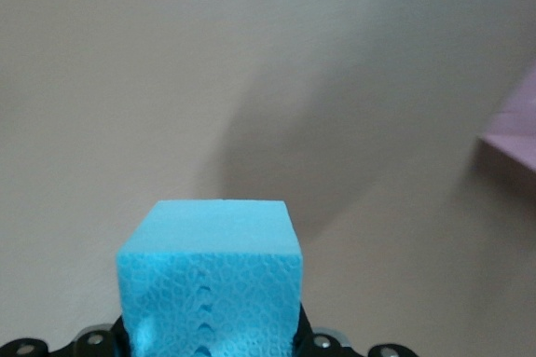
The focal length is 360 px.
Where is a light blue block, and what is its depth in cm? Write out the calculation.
Pixel: (210, 268)
Endpoints: (121, 301), (299, 301)
Size in pixels = 299 − 121 = 178 px
True size ≈ 5.8 cm
Depth = focal length × true size ÷ size in pixels = 360 × 5.8 ÷ 178 = 11.7 cm
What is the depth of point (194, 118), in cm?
21.7
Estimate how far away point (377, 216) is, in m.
0.218
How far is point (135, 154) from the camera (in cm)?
22.3
